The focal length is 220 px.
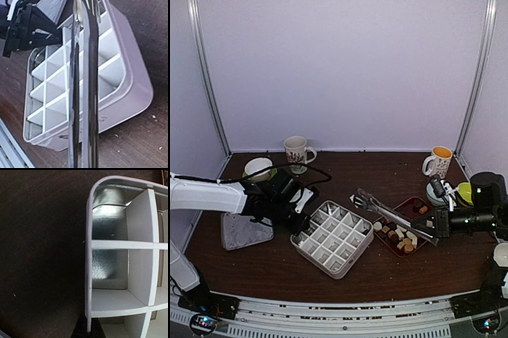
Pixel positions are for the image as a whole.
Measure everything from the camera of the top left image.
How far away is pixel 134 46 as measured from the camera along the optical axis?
0.273m

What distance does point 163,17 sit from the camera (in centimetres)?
34.8

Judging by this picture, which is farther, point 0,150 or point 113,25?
point 0,150

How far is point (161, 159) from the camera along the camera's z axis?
26.1 cm

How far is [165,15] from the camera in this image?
0.346m

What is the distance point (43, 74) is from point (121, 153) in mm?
178

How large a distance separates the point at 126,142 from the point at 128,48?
0.131 meters

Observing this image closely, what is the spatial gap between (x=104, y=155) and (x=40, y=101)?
0.423 feet

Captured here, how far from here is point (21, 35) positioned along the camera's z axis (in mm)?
317

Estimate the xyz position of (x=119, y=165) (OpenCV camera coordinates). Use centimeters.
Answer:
(5.0, 11.3, 29.2)

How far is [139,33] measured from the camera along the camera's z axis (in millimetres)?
365

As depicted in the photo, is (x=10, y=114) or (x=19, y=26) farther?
(x=10, y=114)

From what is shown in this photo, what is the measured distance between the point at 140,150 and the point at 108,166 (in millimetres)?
53

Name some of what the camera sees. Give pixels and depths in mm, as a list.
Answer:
- white divided box [129,85]: 217 mm

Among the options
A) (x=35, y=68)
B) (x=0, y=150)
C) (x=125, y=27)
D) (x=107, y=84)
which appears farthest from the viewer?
(x=0, y=150)

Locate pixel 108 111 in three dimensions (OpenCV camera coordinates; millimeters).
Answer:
(26, 30, 240)

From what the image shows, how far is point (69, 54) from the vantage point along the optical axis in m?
0.335

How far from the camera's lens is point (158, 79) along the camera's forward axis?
310 mm
